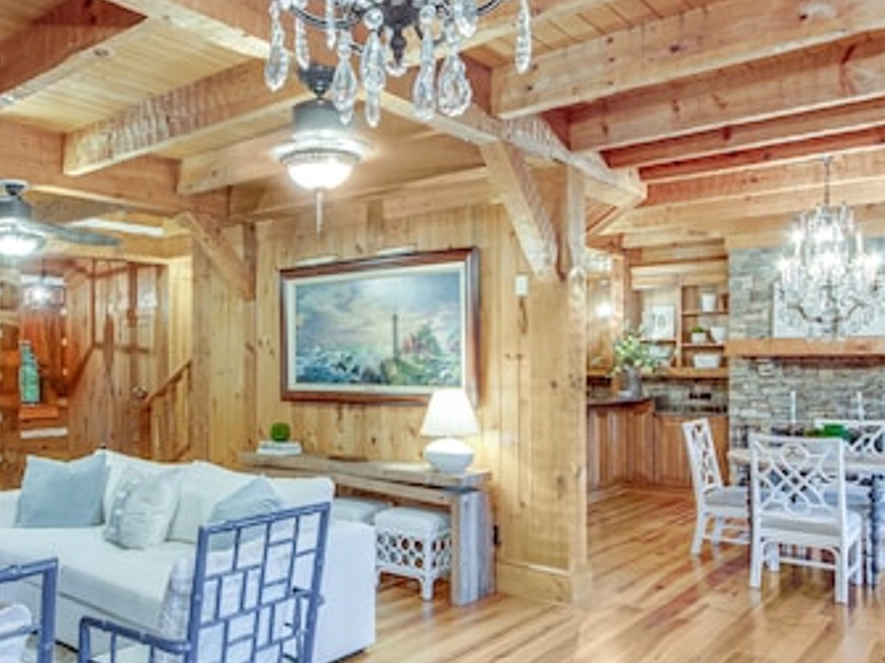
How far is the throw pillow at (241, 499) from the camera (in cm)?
349.4
